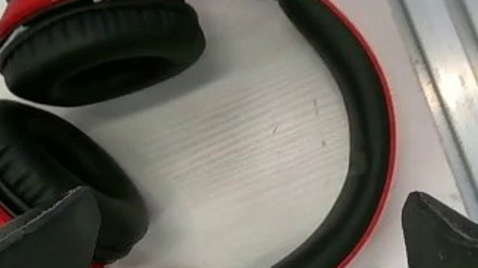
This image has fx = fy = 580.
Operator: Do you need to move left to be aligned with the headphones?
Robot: Yep.
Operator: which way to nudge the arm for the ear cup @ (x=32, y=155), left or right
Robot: From what I can see, left.
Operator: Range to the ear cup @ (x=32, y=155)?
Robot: I'd say 22.6 cm.
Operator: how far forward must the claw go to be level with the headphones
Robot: About 9.3 cm, forward only.
